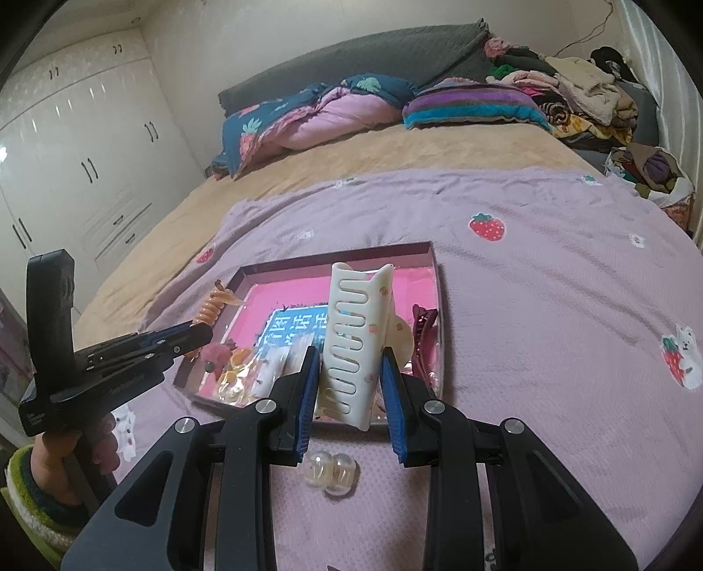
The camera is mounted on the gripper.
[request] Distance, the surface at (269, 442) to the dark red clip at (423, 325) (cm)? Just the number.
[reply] 21.0
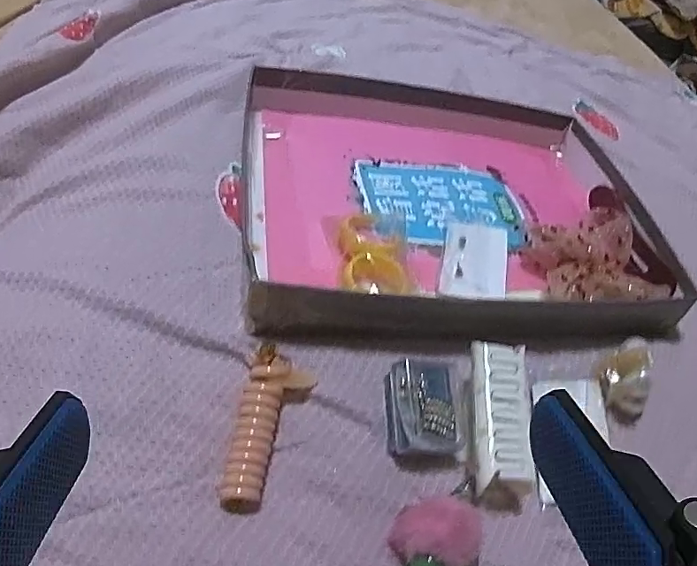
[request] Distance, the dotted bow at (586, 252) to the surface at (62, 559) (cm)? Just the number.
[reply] 34.6
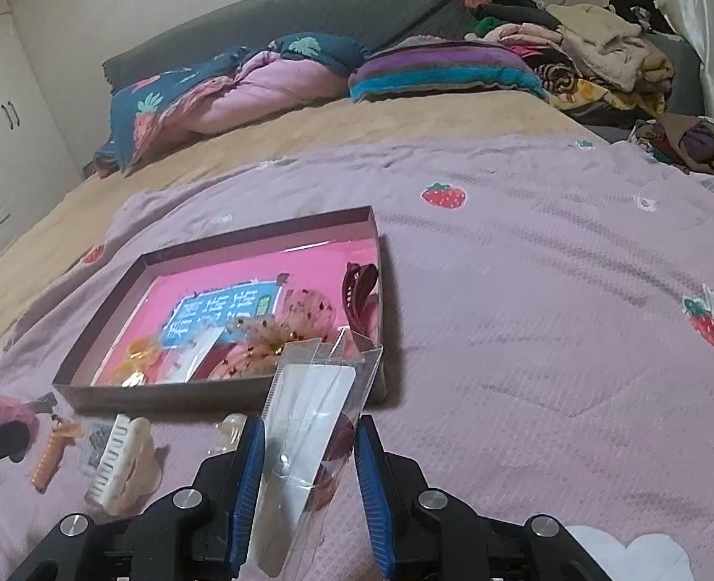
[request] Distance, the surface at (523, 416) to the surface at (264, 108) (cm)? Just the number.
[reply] 128.2
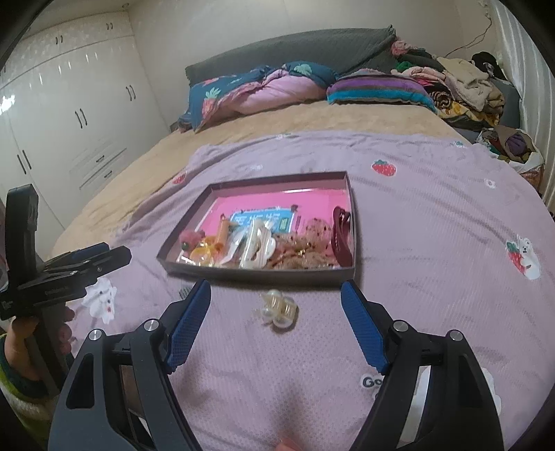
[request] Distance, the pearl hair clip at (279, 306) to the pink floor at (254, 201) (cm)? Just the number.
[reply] 26.2
